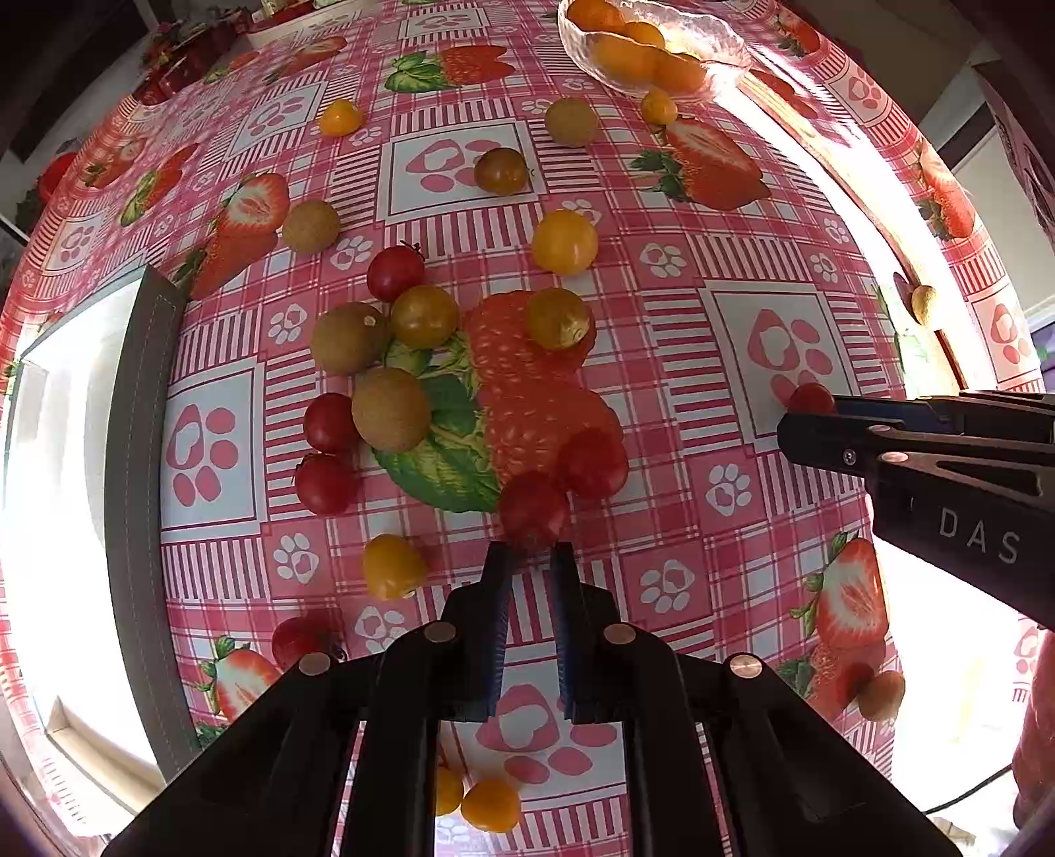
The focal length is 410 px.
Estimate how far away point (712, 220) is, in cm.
14.5
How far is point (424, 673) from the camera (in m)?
0.064
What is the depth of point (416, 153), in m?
0.145
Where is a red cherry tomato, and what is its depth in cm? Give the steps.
Location: (533, 509)
Edges: (522, 474), (545, 547)
Apparent size = √((545 - 522)² + (547 - 474)²) = 77 px
Real size ≈ 2.2 cm
Depth = focal length · real size / apparent size = 410 · 2.2 / 77 = 11.7 cm
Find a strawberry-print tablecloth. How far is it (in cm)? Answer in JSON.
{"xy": [659, 368], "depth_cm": 13.1}
